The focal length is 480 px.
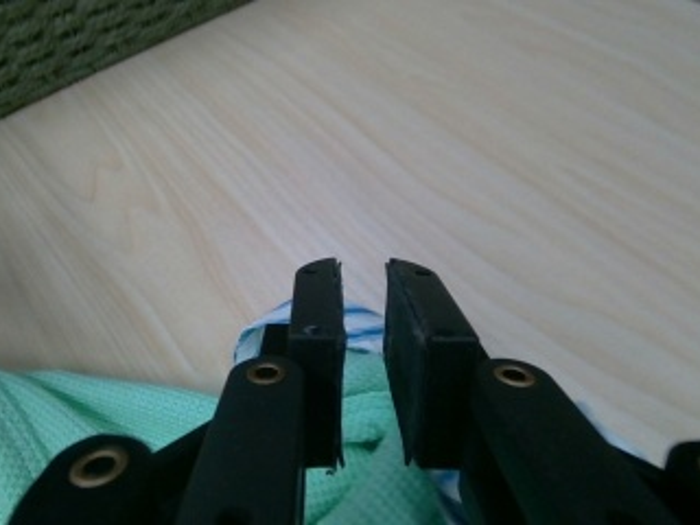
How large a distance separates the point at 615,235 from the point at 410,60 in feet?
0.497

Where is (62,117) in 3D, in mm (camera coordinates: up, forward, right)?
(85, 265, -168)

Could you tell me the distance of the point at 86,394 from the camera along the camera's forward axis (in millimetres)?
172

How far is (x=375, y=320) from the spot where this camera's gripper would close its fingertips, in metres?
0.079

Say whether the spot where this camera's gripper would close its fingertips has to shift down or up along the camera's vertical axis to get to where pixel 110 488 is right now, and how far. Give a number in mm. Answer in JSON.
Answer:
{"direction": "down", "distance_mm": 19}

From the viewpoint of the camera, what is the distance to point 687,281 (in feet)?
0.682

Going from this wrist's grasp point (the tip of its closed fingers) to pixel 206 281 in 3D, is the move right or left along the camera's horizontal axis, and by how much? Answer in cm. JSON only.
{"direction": "left", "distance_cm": 6.4}

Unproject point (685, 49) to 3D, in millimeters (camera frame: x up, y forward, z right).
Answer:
(123, 288, 193)

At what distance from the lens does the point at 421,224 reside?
223 millimetres

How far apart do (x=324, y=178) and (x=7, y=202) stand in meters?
0.165

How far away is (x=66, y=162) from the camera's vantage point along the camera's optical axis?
0.805 ft

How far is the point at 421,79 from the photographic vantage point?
0.276 metres

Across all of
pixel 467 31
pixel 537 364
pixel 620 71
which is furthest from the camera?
pixel 467 31

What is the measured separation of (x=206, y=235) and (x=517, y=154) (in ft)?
0.523

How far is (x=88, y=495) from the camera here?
0.050m

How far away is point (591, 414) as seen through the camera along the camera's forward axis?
7.04 inches

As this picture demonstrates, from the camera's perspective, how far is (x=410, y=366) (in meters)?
0.080

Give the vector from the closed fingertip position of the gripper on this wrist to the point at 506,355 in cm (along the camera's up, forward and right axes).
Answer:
(-3.0, 7.8, 6.0)

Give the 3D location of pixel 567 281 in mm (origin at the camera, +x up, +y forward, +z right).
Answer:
(-8, 208, 92)

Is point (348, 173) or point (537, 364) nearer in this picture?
point (537, 364)

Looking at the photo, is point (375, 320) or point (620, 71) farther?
point (620, 71)

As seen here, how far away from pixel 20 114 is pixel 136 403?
0.206 m

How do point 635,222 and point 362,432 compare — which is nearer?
point 362,432

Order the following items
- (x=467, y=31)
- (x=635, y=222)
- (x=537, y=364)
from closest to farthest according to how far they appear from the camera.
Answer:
1. (x=537, y=364)
2. (x=635, y=222)
3. (x=467, y=31)

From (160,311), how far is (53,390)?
1.96 inches

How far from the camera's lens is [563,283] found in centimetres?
20.7

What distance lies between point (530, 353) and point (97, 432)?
16.3cm
